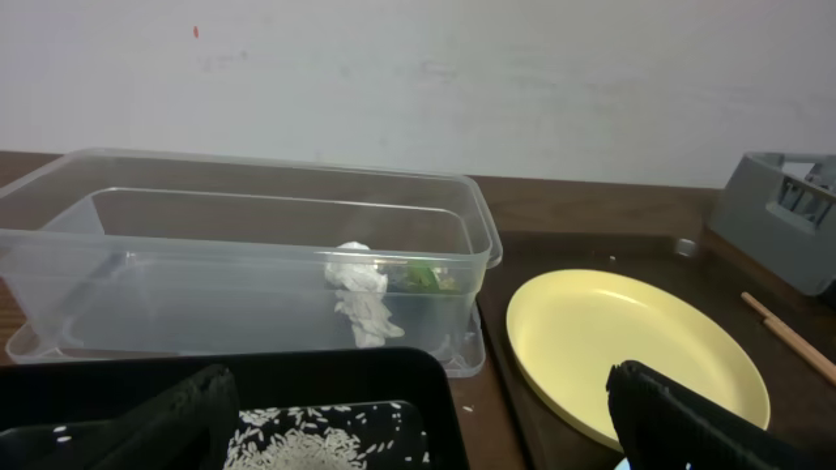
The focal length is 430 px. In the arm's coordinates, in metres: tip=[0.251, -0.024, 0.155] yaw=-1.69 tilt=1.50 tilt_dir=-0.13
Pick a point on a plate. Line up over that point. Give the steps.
Plate: at (593, 319)
Where the gripper would land: below the picture
Error right in the picture ≈ 0.169 m
Error up in the picture ≈ 0.215 m
Picture right, in the arm's axes = (cos(yaw), sin(yaw)) = (cos(-1.69), sin(-1.69)) = (-0.119, -0.993)
Picture up, in the arm's axes = (-sin(yaw), cos(yaw)) = (0.993, -0.119)
Move = error right · picture right + error up · picture up = 0.169 · (-0.119, -0.993) + 0.215 · (0.993, -0.119) = (0.193, -0.193) m
Target = tip + move = (0.251, -0.024) + (0.193, -0.193) = (0.444, -0.217) m
Distance to move = √(0.193² + (-0.193)²) = 0.273 m
Already lined up (within 0.02 m)? 0.273 ≥ 0.02, so no
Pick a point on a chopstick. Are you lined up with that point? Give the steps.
Chopstick: at (807, 353)
Where the gripper would land: below the picture
Error right in the picture ≈ 0.346 m
Error up in the picture ≈ 0.191 m
Picture right, in the arm's axes = (cos(yaw), sin(yaw)) = (cos(-1.69), sin(-1.69)) = (-0.119, -0.993)
Picture up, in the arm's axes = (-sin(yaw), cos(yaw)) = (0.993, -0.119)
Move = error right · picture right + error up · picture up = 0.346 · (-0.119, -0.993) + 0.191 · (0.993, -0.119) = (0.148, -0.366) m
Target = tip + move = (0.251, -0.024) + (0.148, -0.366) = (0.399, -0.390) m
Distance to move = √(0.148² + (-0.366)²) = 0.395 m
Lined up (within 0.02 m)? 0.395 ≥ 0.02, so no
